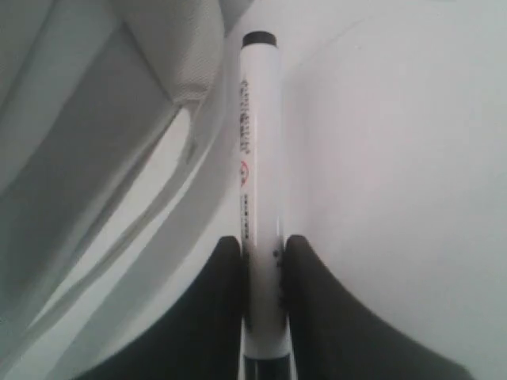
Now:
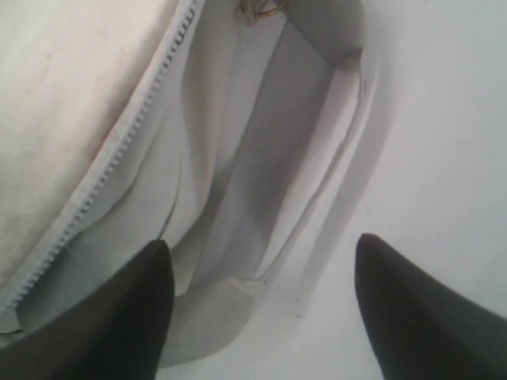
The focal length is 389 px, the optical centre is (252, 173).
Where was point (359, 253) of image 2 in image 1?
on the gripper
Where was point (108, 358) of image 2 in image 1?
on the gripper
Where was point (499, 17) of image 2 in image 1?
[401, 89]
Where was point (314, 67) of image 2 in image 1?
[151, 85]
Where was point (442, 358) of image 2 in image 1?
on the gripper
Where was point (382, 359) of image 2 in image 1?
on the gripper
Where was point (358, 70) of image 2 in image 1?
[211, 108]
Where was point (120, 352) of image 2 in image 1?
on the gripper
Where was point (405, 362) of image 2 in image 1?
on the gripper
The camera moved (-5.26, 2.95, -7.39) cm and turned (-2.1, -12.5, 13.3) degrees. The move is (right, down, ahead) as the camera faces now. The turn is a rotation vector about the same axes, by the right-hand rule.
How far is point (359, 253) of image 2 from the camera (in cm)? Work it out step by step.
Match in image 1: it moves with the camera, so can't triangulate
Estimated depth ≈ 11.4 cm
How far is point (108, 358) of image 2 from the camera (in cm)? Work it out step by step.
Match in image 1: it moves with the camera, so can't triangulate
Estimated depth ≈ 7.5 cm
